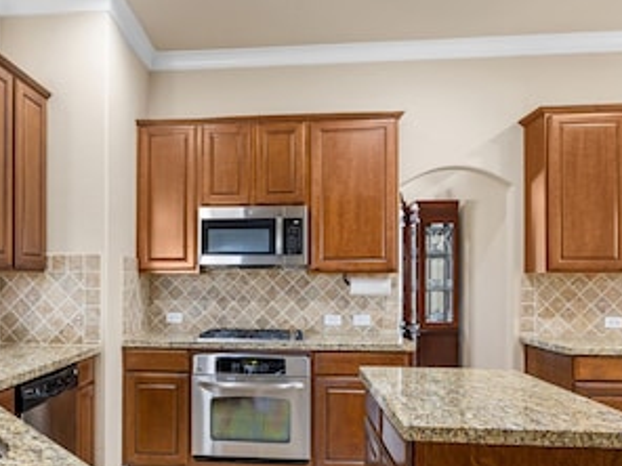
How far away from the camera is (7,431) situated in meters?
1.35

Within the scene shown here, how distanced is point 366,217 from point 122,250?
5.37 feet

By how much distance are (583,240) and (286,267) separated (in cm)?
190

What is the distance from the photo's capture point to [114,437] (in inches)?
133

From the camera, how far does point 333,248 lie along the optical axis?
3.99 m

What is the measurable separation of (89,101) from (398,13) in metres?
2.04

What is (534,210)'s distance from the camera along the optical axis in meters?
4.21

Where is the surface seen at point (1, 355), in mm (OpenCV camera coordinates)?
(-1580, 623, 2731)

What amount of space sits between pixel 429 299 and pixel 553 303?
7.04 ft

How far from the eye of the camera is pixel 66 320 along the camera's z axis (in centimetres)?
328

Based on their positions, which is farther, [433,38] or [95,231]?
[433,38]

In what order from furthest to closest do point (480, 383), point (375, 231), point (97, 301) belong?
point (375, 231), point (97, 301), point (480, 383)

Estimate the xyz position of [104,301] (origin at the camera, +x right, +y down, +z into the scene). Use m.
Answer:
(-1.25, 0.41, 3.31)

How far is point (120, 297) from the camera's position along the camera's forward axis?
3550mm

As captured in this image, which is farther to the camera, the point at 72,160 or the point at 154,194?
the point at 154,194

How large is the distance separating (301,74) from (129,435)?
2.85 m

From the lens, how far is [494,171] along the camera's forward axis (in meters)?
4.41

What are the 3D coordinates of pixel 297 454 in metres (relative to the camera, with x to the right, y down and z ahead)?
(-0.10, 1.39, 3.56)

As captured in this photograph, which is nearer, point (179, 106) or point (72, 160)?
point (72, 160)

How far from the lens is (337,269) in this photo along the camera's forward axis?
3993 mm

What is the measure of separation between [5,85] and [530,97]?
137 inches

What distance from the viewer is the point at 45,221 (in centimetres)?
329

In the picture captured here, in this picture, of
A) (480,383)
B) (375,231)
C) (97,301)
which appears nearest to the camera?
(480,383)
